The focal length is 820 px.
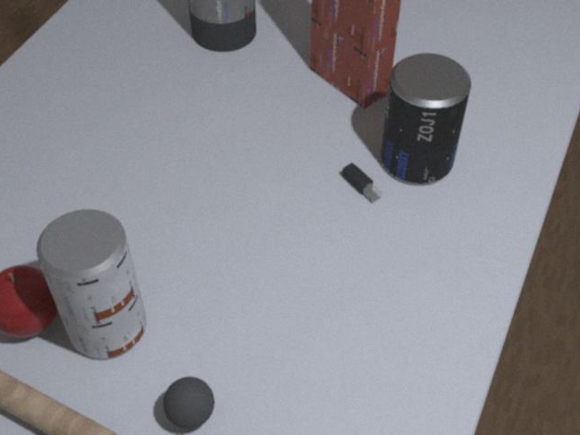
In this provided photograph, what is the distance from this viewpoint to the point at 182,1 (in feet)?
3.27

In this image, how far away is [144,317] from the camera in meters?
0.69

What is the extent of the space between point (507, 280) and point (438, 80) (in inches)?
7.51

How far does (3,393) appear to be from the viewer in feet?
2.08

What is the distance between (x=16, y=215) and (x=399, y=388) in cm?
39.4

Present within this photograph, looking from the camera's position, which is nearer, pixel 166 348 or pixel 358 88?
pixel 166 348

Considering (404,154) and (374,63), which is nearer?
(404,154)

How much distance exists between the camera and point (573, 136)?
2111 millimetres

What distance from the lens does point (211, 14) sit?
0.90m

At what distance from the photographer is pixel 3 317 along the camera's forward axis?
0.66 metres

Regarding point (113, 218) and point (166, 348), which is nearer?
point (113, 218)

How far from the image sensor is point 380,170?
0.82 metres

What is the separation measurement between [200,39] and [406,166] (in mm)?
301

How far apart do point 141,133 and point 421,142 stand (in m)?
0.29

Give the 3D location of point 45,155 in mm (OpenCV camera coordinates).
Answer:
(-248, -63, 830)

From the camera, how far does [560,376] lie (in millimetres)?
1670

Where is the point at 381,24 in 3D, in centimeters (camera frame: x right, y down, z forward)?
(9.0, -18.9, 79.8)
